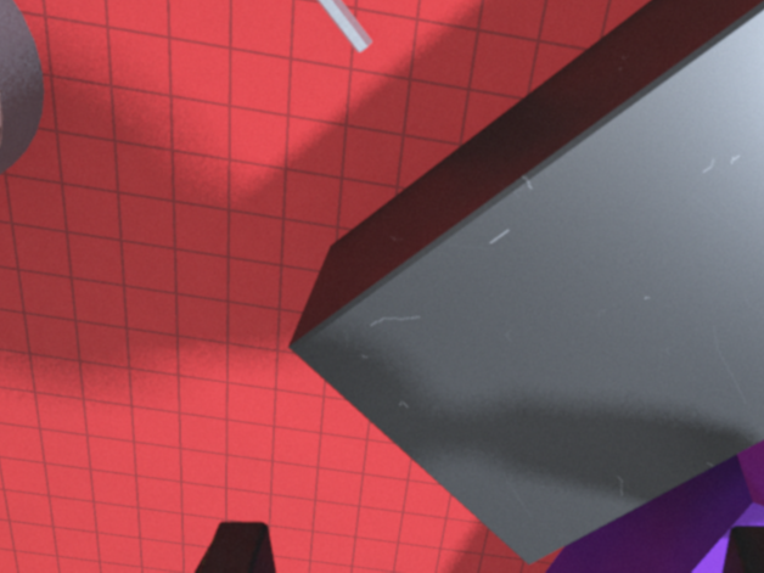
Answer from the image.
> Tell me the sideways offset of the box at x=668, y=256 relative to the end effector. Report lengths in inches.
right: 1.0 in
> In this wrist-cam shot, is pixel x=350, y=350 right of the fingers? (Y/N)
N
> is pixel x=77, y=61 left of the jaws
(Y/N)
Y
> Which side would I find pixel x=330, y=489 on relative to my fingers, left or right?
left
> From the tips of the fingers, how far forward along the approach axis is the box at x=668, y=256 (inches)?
0.5 in
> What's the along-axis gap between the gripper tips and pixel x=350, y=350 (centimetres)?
1.4 cm
